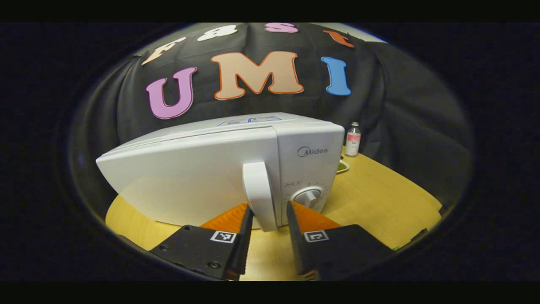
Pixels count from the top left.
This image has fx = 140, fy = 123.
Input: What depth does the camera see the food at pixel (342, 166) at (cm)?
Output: 40.1 cm
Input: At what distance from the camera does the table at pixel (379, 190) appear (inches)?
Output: 10.8 in
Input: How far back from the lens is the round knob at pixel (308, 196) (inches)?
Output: 5.9 in
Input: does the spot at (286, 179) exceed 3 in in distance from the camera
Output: Yes
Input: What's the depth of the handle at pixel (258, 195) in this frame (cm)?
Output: 11.4 cm
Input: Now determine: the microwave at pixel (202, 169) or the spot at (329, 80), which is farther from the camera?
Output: The spot at (329, 80)
